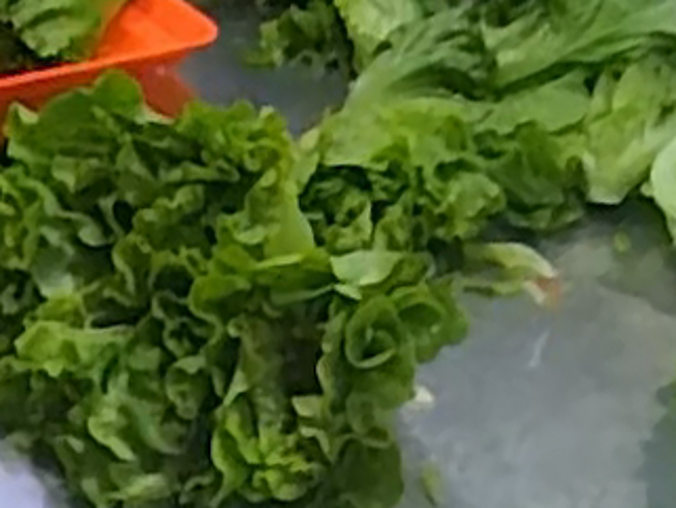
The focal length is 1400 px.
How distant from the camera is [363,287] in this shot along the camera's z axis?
600 mm

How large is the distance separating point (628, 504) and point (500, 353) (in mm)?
142

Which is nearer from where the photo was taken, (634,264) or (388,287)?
(388,287)

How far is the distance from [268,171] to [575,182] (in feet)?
1.082

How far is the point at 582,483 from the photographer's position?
2.305ft

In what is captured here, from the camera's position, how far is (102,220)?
685mm

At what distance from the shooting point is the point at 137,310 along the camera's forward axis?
663 millimetres

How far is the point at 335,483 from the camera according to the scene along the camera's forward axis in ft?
1.988

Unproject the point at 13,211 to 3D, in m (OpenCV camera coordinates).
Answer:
(-0.161, -0.021, 0.701)

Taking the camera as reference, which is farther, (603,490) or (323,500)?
(603,490)

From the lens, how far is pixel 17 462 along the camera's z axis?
0.689 meters

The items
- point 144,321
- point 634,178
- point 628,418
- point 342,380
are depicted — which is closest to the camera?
point 342,380

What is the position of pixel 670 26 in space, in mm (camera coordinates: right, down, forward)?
(229, -156, 953)

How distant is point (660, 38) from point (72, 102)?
444mm

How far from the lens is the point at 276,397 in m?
0.610

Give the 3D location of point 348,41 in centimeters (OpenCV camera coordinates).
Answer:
(0.8, -15.9, 104.3)

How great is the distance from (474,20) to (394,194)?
0.229 meters

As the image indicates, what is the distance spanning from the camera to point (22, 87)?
0.725 meters

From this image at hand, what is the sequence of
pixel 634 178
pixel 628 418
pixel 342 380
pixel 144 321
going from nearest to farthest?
pixel 342 380 < pixel 144 321 < pixel 628 418 < pixel 634 178

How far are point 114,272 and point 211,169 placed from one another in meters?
0.066

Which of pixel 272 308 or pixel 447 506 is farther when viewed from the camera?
pixel 447 506

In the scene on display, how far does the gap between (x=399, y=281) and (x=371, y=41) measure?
0.453m

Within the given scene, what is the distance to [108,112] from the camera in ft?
2.214
